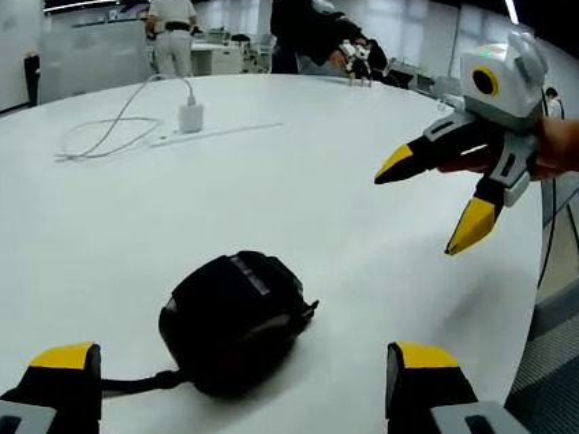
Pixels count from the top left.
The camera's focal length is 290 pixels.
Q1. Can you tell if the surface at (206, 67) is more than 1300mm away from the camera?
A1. Yep.

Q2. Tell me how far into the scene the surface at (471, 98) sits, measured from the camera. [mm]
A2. 208mm.

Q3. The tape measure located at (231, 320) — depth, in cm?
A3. 12.8cm.

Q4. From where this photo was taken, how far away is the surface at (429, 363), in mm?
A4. 86mm.

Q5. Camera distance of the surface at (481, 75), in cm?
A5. 17.7cm.

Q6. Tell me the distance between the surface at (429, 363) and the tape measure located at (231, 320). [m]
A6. 0.089m.

